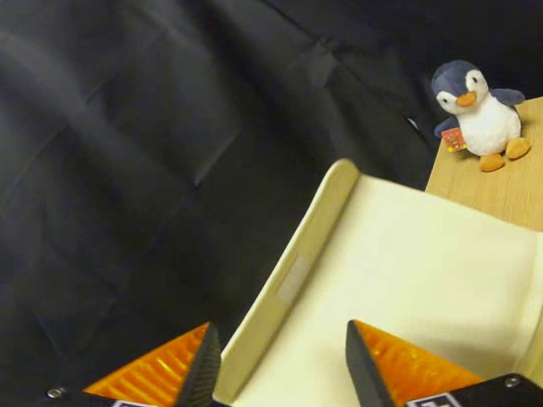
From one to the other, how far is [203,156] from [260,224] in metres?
0.243

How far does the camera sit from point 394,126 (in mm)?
893

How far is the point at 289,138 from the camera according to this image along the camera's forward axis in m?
0.875

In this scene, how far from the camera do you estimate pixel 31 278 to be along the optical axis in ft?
1.986

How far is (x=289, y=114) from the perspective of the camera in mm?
875

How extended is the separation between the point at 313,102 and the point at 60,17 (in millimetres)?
810

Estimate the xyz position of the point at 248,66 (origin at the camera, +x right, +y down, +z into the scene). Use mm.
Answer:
(-66, -439, 833)

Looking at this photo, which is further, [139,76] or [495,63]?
[139,76]

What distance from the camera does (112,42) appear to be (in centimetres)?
69.5

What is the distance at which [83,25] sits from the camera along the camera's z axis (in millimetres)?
659

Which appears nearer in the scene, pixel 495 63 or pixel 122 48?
pixel 495 63

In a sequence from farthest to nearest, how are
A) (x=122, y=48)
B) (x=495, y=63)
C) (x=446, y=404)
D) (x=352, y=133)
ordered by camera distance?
(x=352, y=133), (x=122, y=48), (x=495, y=63), (x=446, y=404)

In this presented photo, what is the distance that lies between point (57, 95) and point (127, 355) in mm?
761

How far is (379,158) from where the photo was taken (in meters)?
0.921

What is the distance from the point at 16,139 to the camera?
1.975 ft

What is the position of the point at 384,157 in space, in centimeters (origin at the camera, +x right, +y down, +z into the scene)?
(33.7, -15.7, 92.2)

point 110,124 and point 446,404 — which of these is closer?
point 446,404

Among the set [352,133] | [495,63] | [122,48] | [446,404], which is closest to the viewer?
[446,404]

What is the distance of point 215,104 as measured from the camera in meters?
0.788

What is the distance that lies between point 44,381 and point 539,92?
151.3 cm

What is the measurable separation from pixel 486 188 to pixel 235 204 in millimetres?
573

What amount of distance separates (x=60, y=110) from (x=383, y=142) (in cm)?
89.3

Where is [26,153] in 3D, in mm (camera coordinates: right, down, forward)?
(-592, -132, 615)
